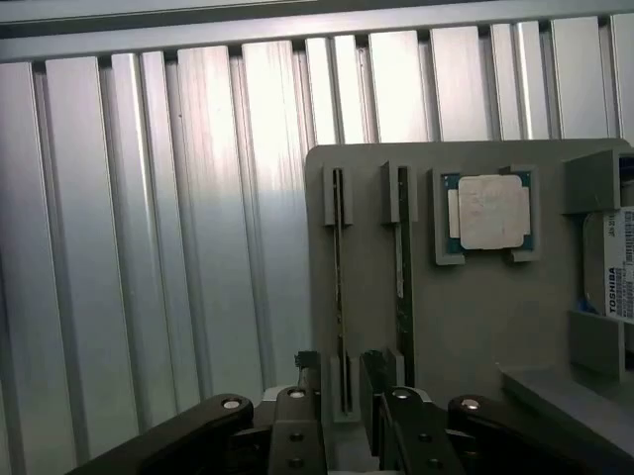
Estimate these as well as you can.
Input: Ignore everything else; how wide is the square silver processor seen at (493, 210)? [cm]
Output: Approximately 4.0 cm
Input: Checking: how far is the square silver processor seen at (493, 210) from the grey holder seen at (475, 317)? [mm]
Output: Approximately 67 mm
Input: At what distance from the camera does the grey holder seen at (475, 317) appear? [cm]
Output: Approximately 24.0 cm
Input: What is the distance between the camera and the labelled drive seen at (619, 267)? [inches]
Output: Approximately 8.2 in
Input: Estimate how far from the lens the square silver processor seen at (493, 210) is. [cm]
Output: Approximately 22.7 cm
